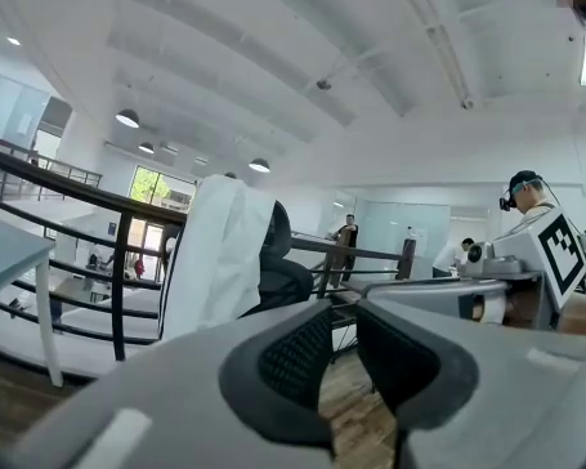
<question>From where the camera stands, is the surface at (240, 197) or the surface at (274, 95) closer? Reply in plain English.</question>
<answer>Looks like the surface at (240, 197).</answer>
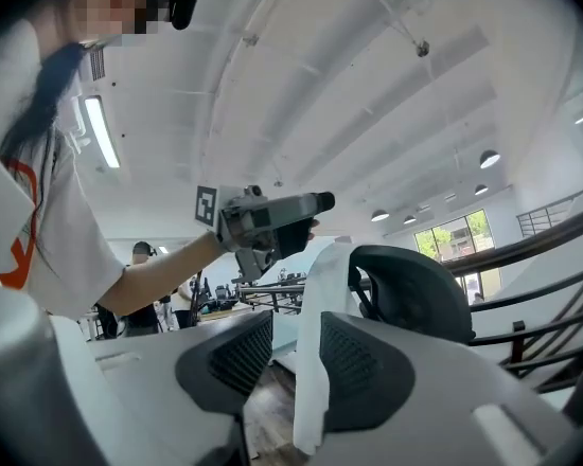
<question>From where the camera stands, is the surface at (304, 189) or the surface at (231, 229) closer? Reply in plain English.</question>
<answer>Looks like the surface at (231, 229).</answer>
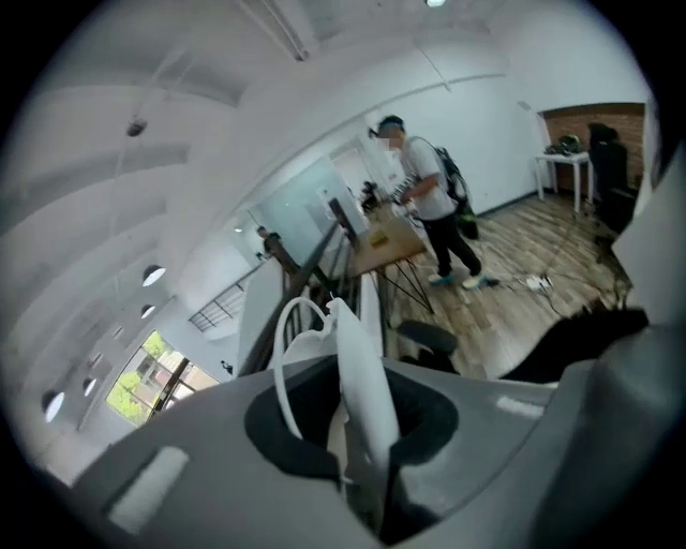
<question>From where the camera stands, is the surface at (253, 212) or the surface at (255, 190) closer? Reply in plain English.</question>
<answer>Looks like the surface at (255, 190).</answer>
